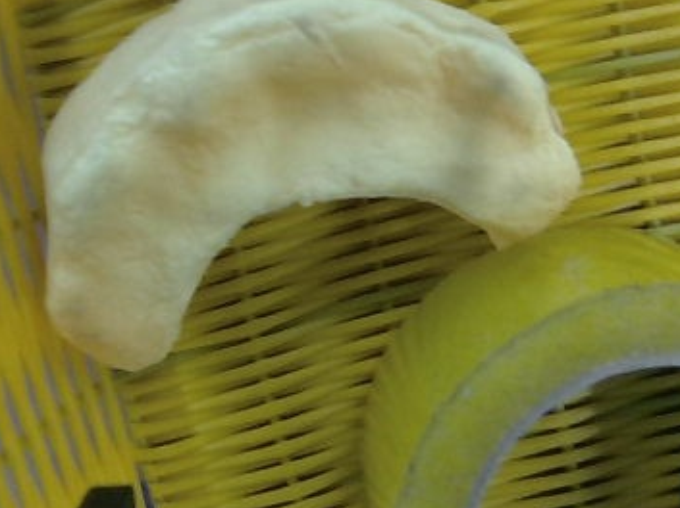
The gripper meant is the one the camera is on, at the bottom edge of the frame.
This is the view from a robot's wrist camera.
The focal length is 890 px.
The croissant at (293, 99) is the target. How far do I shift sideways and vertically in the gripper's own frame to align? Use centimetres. left by 2.1, then up by 7.2
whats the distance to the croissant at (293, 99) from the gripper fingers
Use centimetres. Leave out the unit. 7.7
